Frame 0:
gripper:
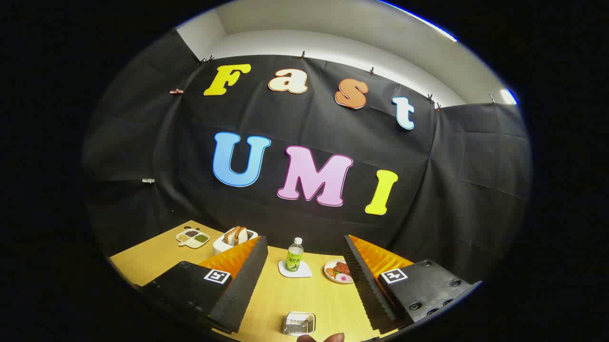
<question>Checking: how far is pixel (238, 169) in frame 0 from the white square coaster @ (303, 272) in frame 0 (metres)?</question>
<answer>0.675 m</answer>
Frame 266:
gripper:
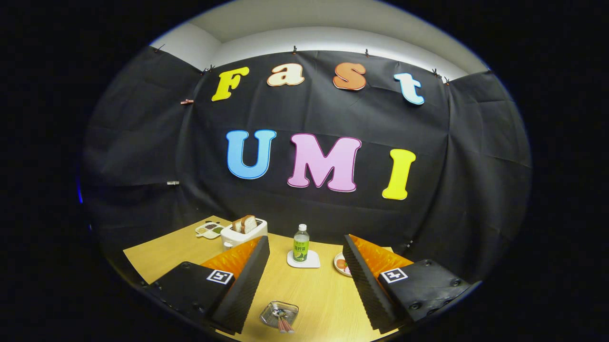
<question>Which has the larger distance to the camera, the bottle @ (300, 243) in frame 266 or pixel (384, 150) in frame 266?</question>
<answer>pixel (384, 150) in frame 266</answer>
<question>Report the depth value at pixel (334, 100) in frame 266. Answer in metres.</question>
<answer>0.721 m</answer>
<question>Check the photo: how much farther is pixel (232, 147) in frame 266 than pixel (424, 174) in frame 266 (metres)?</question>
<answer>0.164 m</answer>
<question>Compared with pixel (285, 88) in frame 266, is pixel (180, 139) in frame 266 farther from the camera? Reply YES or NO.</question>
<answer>YES</answer>
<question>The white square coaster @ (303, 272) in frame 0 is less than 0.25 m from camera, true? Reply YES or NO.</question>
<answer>NO</answer>
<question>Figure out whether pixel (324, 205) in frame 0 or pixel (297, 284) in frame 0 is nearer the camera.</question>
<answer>pixel (297, 284) in frame 0</answer>
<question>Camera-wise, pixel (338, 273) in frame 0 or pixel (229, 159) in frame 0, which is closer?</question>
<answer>pixel (338, 273) in frame 0</answer>
